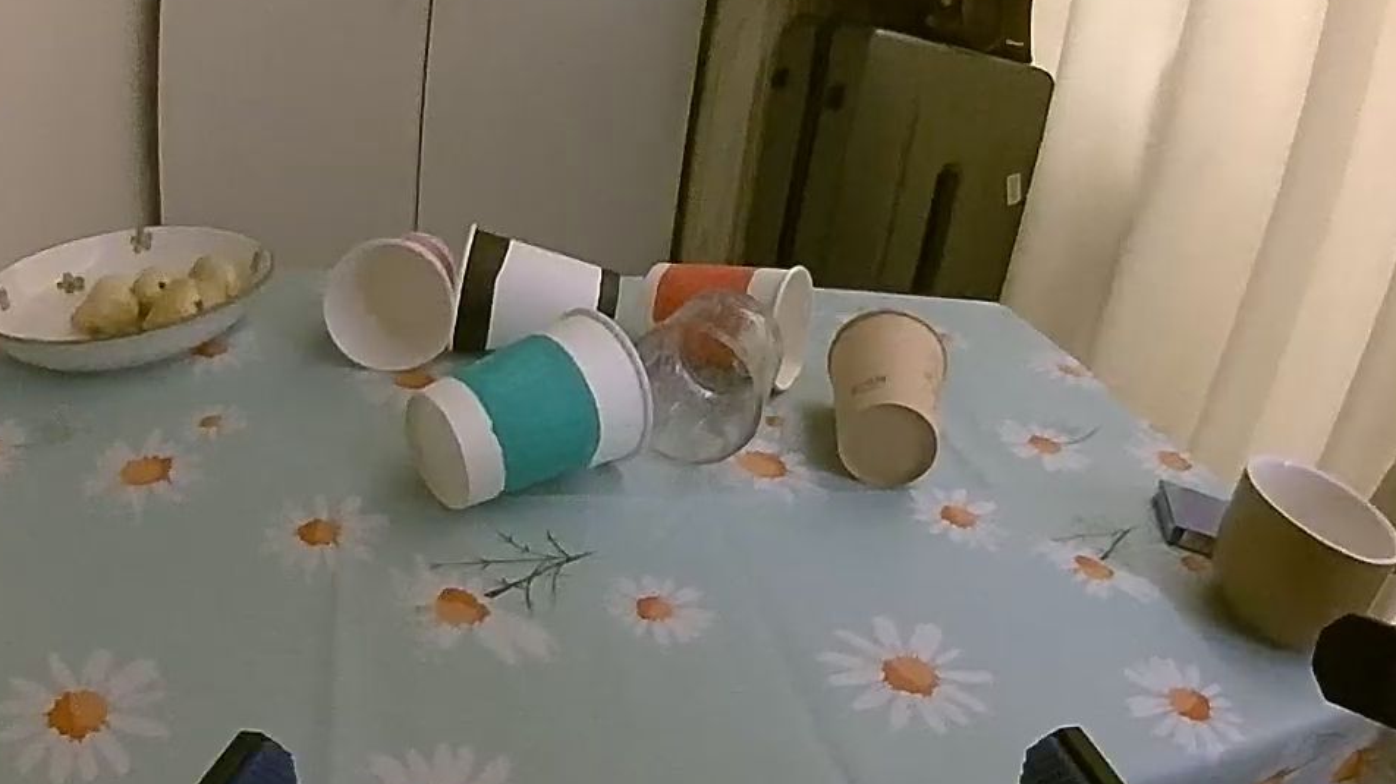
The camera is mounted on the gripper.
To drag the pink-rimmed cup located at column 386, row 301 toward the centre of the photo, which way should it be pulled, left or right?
right
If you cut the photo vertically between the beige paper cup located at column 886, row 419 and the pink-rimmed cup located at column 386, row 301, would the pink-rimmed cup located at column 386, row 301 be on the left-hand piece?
yes
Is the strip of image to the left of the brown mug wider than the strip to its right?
yes
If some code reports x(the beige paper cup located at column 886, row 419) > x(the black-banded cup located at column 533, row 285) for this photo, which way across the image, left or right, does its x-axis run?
right
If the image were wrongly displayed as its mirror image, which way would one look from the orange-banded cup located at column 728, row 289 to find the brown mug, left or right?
left
